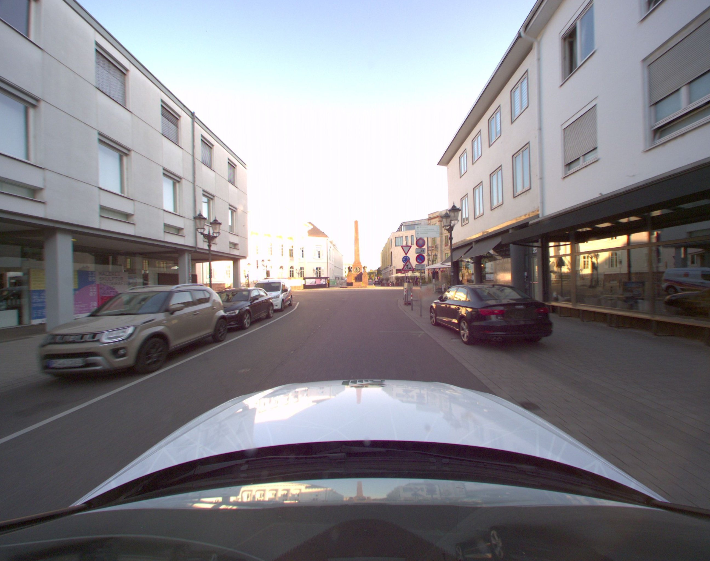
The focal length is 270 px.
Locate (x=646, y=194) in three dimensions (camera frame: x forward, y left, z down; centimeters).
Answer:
(518, -559, -162)

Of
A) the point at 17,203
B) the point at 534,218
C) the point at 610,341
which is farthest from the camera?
the point at 534,218

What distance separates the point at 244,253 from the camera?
871 inches

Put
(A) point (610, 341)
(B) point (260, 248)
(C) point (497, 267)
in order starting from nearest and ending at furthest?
(A) point (610, 341), (C) point (497, 267), (B) point (260, 248)

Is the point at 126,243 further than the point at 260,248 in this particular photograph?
No

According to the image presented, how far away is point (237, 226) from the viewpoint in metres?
21.2

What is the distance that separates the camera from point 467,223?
60.4ft

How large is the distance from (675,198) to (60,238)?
54.8 feet

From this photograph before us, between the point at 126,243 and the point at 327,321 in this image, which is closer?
the point at 327,321

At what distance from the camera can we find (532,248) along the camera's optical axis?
12245 mm

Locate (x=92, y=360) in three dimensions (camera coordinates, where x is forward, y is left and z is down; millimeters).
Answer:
(4203, 4228, 1281)

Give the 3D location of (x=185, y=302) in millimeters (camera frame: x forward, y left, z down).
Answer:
(6391, 4197, 563)

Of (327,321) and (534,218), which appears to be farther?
(534,218)

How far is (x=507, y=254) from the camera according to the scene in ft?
46.7

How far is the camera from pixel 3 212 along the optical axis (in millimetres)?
7555

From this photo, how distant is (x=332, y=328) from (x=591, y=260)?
411 inches

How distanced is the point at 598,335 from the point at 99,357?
1028cm

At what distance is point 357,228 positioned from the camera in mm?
46192

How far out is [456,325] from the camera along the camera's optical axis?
6911 mm

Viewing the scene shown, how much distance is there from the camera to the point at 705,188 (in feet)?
14.1

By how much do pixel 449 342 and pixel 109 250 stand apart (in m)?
17.3

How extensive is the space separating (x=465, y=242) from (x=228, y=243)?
678 inches

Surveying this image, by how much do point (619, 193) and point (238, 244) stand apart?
21786 mm
